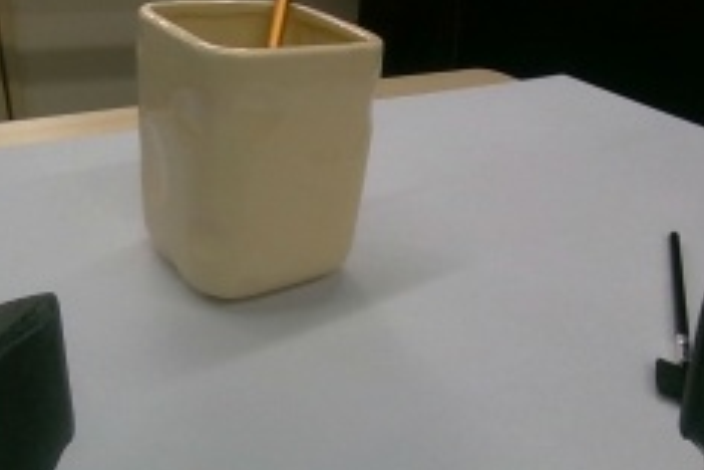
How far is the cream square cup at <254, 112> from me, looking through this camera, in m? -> 0.233 m
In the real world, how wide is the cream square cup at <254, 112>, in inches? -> 3.8 in
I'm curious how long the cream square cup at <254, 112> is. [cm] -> 13.5 cm
